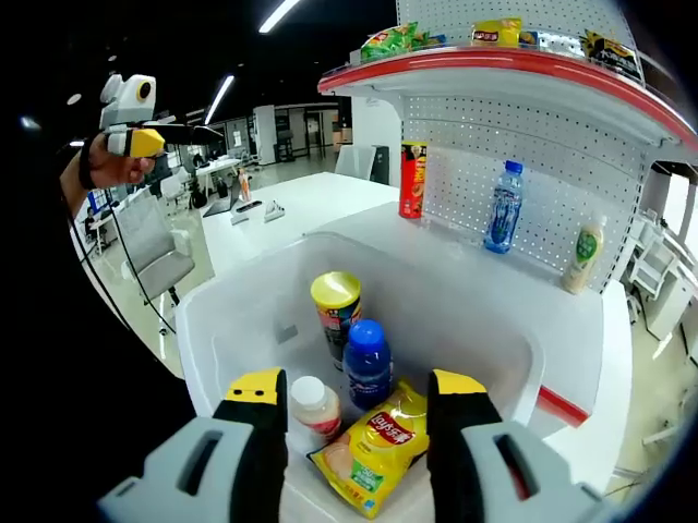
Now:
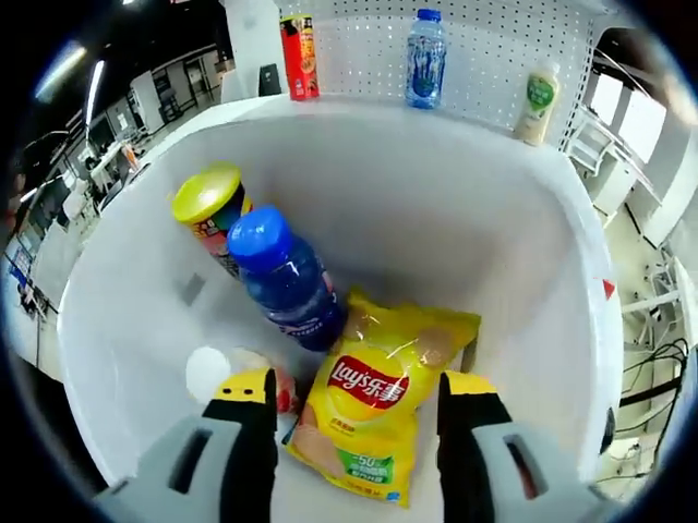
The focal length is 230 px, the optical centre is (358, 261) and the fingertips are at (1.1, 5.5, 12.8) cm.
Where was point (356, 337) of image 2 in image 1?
[394, 404]
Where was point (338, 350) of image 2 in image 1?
[380, 408]
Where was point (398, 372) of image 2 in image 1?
[410, 428]
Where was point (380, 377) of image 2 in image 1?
[398, 428]
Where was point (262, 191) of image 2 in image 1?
[367, 296]
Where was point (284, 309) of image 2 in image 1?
[360, 374]
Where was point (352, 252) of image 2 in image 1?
[411, 355]
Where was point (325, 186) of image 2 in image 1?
[408, 311]
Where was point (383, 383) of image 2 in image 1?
[399, 431]
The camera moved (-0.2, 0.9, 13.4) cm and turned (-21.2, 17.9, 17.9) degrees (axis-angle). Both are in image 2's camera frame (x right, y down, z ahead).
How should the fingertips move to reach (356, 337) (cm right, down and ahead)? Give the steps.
Match in image 1: (394, 404)
Lens distortion: too large to triangulate
Estimated depth ~ 18.5 cm
Right of the camera ~ -0.2 cm
Down from the camera ~ 6.3 cm
From the fingertips = (right, down, depth) - fingertips = (-0.2, 6.3, 18.5) - (1.1, 5.5, 12.8) = (-1.3, 0.8, 5.7) cm
Would closing now pinch that exact spot? no
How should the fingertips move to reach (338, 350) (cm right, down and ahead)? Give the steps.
Match in image 1: (380, 408)
Lens distortion: too large to triangulate
Estimated depth ~ 18.5 cm
Right of the camera ~ -1.7 cm
Down from the camera ~ 7.5 cm
From the fingertips = (right, down, depth) - fingertips = (-1.7, 7.5, 18.5) - (1.1, 5.5, 12.8) = (-2.8, 2.0, 5.7) cm
Would closing now pinch that exact spot? no
